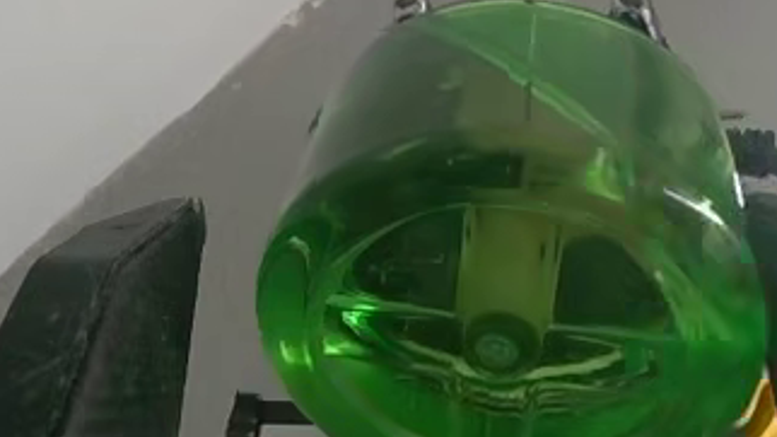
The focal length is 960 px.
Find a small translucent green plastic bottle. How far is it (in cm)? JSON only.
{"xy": [515, 303], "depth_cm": 8.8}
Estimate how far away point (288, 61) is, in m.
0.662
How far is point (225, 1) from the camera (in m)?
0.557
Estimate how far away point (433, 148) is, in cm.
8.4
